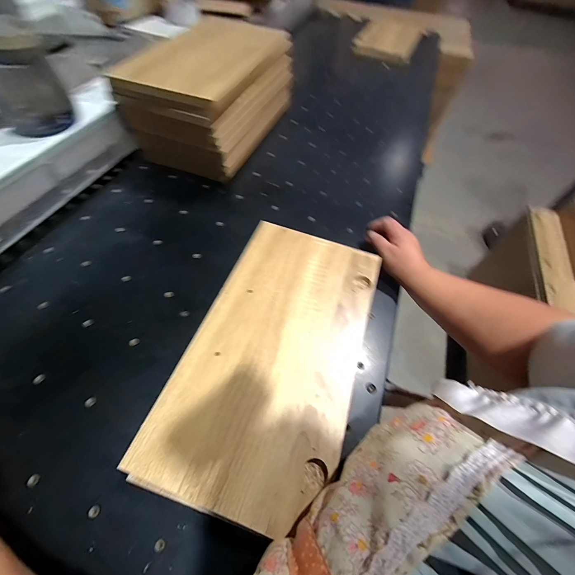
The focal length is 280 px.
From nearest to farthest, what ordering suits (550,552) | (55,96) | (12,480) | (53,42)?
(550,552)
(12,480)
(55,96)
(53,42)

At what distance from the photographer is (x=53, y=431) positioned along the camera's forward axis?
12.55 inches

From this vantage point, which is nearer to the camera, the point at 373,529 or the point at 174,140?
the point at 373,529

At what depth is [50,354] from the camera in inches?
14.53

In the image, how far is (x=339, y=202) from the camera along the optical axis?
57.4 cm

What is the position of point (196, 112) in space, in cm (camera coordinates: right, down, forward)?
(-14.9, -28.5, 45.9)

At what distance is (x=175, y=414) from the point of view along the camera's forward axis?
0.977ft

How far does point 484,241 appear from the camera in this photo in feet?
5.711

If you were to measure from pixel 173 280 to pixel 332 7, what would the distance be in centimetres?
147.2

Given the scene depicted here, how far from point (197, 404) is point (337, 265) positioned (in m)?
0.261

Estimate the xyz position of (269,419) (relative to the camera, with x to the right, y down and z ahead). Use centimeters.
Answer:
(-2.0, 14.2, 30.2)

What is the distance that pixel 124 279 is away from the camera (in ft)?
1.425

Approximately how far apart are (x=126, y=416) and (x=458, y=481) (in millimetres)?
347

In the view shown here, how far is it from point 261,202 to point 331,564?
20.29 inches

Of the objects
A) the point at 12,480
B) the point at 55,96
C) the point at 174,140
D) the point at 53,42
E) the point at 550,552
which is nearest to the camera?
the point at 550,552

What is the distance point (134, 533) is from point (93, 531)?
1.55 inches

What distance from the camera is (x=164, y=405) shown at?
0.992ft

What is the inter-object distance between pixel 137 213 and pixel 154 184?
83 mm

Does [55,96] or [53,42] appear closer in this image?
[55,96]

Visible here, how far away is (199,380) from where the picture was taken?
12.54 inches

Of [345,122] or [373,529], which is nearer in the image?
[373,529]

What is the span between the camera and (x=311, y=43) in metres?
1.175

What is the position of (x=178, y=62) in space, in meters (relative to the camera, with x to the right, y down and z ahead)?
(-0.189, -0.392, 0.490)
